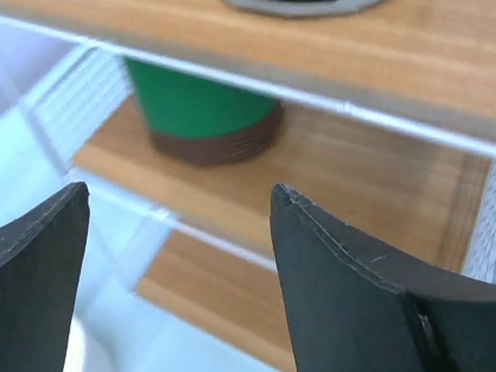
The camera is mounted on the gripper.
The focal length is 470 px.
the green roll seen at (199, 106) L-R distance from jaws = 14 mm right
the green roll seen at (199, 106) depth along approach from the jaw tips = 131 mm
